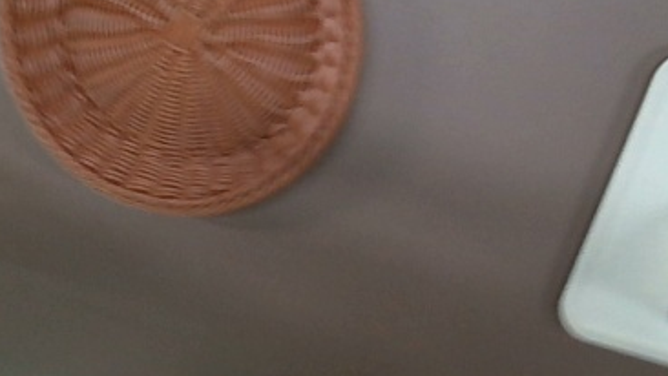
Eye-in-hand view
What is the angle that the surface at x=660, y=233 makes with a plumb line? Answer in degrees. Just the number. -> 90
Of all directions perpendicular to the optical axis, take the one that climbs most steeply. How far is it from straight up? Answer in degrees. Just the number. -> 73
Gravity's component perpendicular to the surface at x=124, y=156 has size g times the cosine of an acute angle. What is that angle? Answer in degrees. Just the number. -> 47
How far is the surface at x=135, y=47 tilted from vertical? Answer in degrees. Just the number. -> 88
